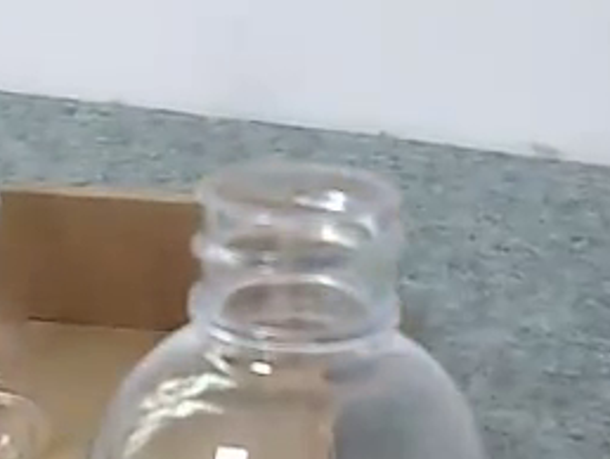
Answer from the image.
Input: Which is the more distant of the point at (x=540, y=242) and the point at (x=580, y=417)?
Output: The point at (x=540, y=242)
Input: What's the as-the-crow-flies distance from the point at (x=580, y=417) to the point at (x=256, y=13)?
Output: 28.2 centimeters
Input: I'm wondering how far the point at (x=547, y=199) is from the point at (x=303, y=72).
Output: 14.8 centimeters
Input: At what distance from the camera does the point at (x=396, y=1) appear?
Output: 55.3 centimeters
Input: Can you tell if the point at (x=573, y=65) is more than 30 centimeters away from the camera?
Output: Yes
